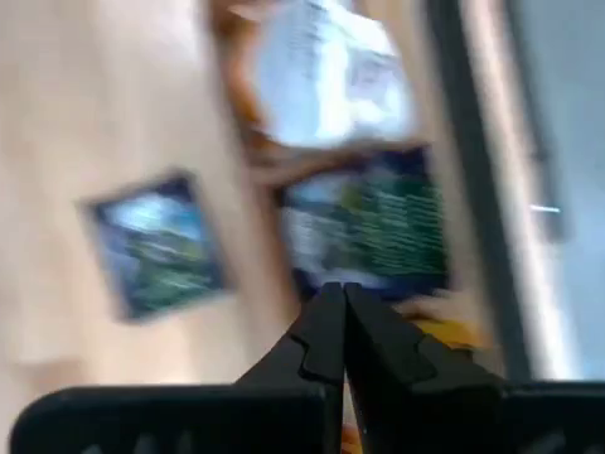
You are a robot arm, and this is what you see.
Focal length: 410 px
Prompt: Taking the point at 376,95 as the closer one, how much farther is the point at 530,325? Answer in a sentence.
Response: The range offset of the point at 530,325 beyond the point at 376,95 is 5.1 cm.

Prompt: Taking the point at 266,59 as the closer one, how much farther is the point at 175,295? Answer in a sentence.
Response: The range offset of the point at 175,295 beyond the point at 266,59 is 6.6 cm.

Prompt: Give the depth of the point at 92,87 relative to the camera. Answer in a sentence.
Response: The point at 92,87 lies at roughly 23.8 cm from the camera.

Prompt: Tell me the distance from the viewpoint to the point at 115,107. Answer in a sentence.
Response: The point at 115,107 lies at roughly 23.8 cm from the camera.

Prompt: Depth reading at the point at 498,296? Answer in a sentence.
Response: The z-distance from the camera to the point at 498,296 is 22.1 cm.

